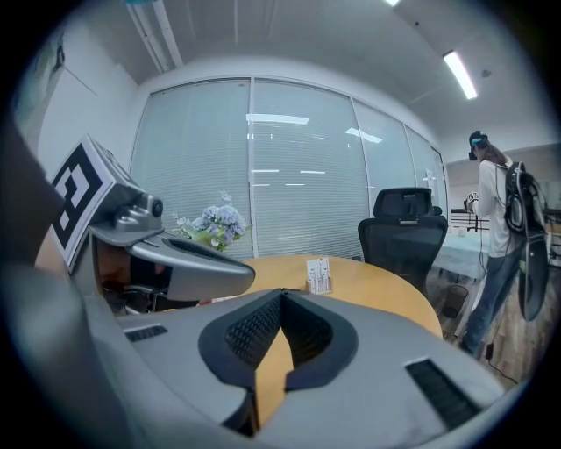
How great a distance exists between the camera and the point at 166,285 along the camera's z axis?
0.065 metres

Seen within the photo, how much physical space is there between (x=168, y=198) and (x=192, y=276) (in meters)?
1.088

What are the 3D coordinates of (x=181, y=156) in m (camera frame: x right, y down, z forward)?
(-0.766, -0.506, 0.818)

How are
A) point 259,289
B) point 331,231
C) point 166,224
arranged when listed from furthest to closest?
point 331,231, point 166,224, point 259,289

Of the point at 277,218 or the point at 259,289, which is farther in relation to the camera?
the point at 277,218

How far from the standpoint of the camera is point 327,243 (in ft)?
3.555

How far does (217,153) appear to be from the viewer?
0.884 m

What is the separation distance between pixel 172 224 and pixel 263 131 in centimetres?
100.6

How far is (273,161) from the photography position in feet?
3.197

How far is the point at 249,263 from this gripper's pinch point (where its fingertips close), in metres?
0.778

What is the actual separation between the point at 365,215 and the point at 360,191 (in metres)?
0.238

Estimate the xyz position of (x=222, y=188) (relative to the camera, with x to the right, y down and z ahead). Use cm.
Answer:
(-42.2, -24.6, 90.1)

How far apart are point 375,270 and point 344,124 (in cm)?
138.4

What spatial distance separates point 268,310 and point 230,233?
214mm

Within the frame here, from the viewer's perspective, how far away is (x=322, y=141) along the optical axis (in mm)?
1057

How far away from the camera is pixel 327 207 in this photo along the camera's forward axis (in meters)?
1.077

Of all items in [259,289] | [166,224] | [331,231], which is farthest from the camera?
[331,231]

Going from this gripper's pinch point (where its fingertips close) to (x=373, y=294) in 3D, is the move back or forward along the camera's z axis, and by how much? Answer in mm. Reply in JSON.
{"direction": "forward", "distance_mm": 288}

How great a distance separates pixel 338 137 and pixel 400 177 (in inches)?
40.17

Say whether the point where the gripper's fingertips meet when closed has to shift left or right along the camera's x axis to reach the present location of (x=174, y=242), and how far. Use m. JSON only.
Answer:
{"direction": "left", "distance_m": 0.093}

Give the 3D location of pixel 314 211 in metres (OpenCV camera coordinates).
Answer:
(0.277, -0.083, 1.053)

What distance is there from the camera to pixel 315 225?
1.057m

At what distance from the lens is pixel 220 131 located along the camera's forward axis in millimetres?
878

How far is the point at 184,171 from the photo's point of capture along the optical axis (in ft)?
2.726

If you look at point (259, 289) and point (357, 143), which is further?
point (357, 143)

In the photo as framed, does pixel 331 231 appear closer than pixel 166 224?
No

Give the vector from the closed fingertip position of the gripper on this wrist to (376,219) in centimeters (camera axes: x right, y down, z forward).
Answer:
(53.4, -6.5, 52.4)
